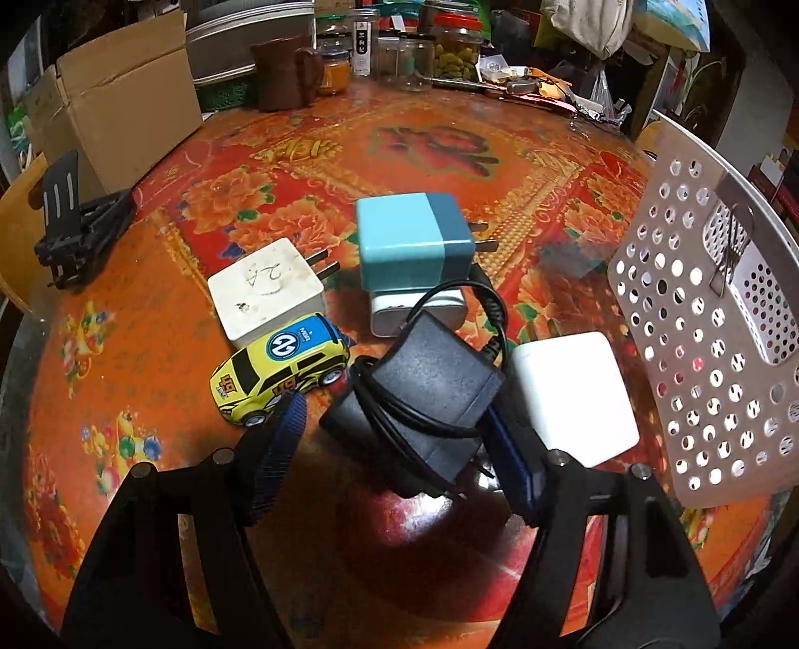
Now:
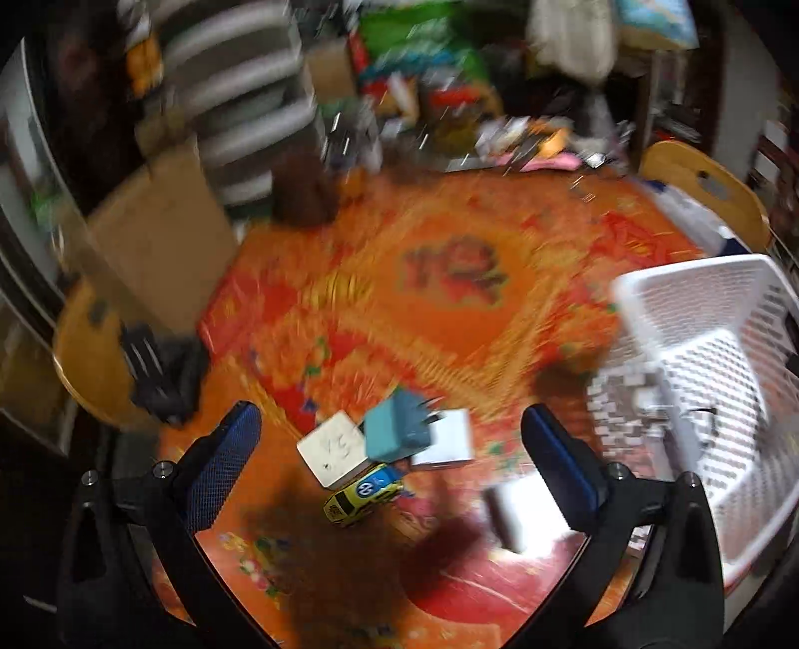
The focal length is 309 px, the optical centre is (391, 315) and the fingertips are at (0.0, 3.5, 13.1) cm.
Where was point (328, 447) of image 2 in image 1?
[253, 279]
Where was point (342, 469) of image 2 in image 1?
[266, 311]
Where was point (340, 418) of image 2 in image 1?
[281, 244]
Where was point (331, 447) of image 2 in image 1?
[257, 280]
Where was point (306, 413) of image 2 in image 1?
[226, 258]
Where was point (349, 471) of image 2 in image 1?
[277, 314]
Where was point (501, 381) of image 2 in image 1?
[497, 243]
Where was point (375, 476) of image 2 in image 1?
[303, 325]
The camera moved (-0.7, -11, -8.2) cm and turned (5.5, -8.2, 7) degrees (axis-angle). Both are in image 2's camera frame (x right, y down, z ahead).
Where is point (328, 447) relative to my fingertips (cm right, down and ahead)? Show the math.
Same point in image 1: (253, 279)
Lens distortion: too large to triangulate
Depth by eye ≈ 24.4 cm
Right of the camera ≈ -5.4 cm
Down from the camera ≈ 11.3 cm
From the fingertips = (right, down, depth) - fingertips = (-5.4, 11.3, 24.4) - (0.0, 3.5, 13.1) = (-5.4, 7.8, 11.3) cm
Between the fingers? no
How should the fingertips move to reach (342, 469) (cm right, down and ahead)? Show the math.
Same point in image 1: (266, 311)
Lens distortion: too large to triangulate
Depth by eye ≈ 22.9 cm
Right of the camera ≈ -4.1 cm
Down from the camera ≈ 12.6 cm
From the fingertips = (right, down, depth) - fingertips = (-4.1, 12.6, 22.9) - (0.0, 3.5, 13.1) = (-4.1, 9.1, 9.8) cm
Between the fingers? no
